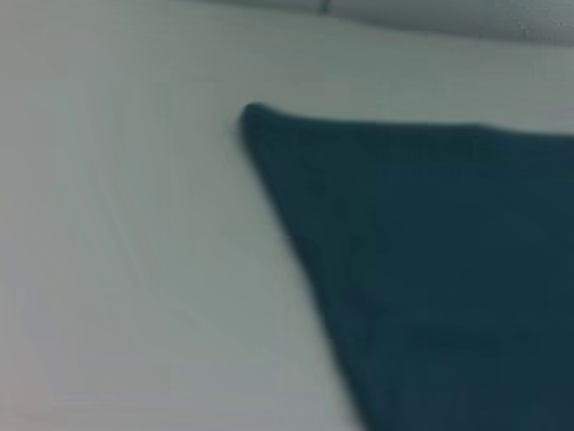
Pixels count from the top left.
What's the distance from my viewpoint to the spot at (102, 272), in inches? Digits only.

18.0

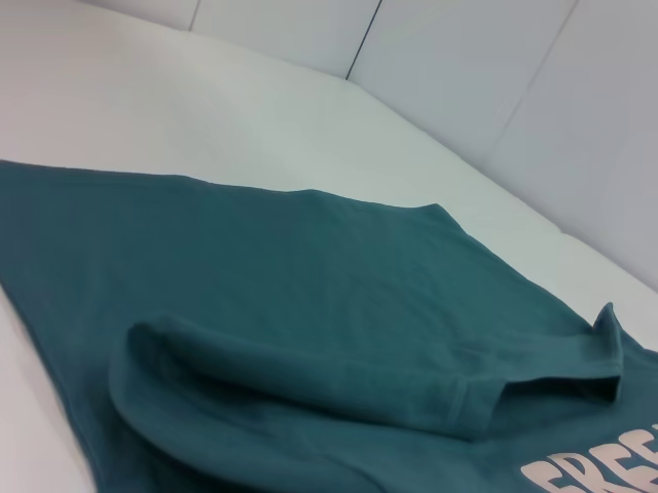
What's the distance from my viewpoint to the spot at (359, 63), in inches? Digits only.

51.6

